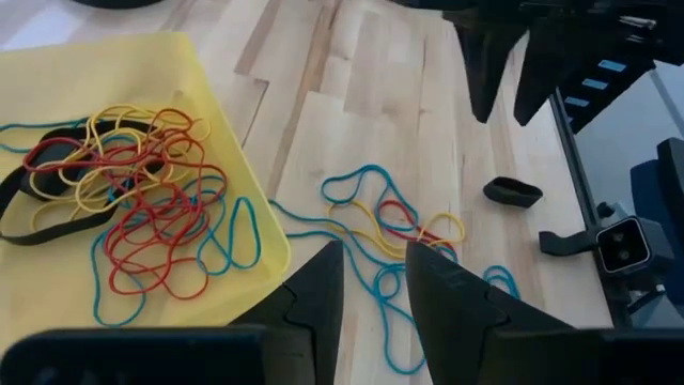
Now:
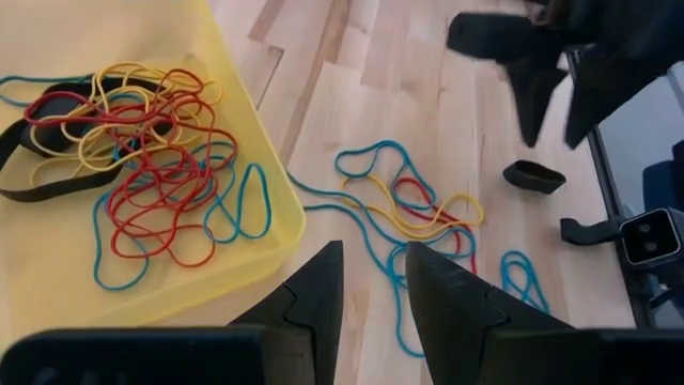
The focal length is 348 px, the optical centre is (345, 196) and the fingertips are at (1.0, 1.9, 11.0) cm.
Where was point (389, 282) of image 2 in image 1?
[376, 303]
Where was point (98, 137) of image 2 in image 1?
[94, 179]
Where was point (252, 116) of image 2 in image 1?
[237, 149]
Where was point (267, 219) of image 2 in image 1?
[257, 249]
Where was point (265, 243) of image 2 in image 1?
[256, 272]
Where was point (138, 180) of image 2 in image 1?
[133, 218]
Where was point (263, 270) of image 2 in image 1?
[253, 299]
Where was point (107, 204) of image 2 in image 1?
[104, 244]
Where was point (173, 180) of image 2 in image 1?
[166, 216]
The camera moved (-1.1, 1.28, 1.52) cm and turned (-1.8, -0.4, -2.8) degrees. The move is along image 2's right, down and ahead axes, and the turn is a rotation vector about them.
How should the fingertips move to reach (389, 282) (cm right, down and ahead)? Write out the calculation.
Same point in image 1: (376, 303)
Lens distortion: small
Corrected for the turn = (376, 303) rotated by (1.8, 0.4, 2.8) degrees = (373, 293)
Disparity in x = 373 - 389 = -16 px
Pixels from centre = 373 - 345 = 28 px
Depth = (focal length * move right - pixels from centre * move ahead) / disparity = (348 * (-1.1) - 28 * 1.52) / (-16) = (-382.8 - 42.56) / (-16) = -425.36 / (-16) = 26.6 cm
Right of the camera = (x - centre x) * depth / focal length = (389 - 345) * 26.6 / 348 = 3.4 cm
Down from the camera = (y - centre y) * depth / focal length = (282 - 196) * 26.6 / 348 = 6.6 cm
Offset = (right, down, depth) - fingertips = (3.4, 6.6, 26.6) - (1.0, 1.9, 11.0) = (2.4, 4.7, 15.6) cm
Is that point where the fingertips would close? no
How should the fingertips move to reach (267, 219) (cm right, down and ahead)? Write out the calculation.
Same point in image 1: (257, 249)
Lens distortion: small
Corrected for the turn = (257, 249) rotated by (1.8, 0.4, 2.8) degrees = (258, 234)
Disparity in y = 234 - 219 = 15 px
Pixels from centre = 234 - 196 = 38 px
Depth = (focal length * move down - pixels from centre * move ahead) / disparity = (348 * 1.28 - 38 * 1.52) / 15 = (445.44 - 57.76) / 15 = 387.68 / 15 = 25.8 cm
Right of the camera = (x - centre x) * depth / focal length = (267 - 345) * 25.8 / 348 = -5.8 cm
Down from the camera = (y - centre y) * depth / focal length = (219 - 196) * 25.8 / 348 = 1.7 cm
Offset = (right, down, depth) - fingertips = (-5.8, 1.7, 25.8) - (1.0, 1.9, 11.0) = (-6.8, -0.2, 14.8) cm
Is that point where the fingertips would close? no
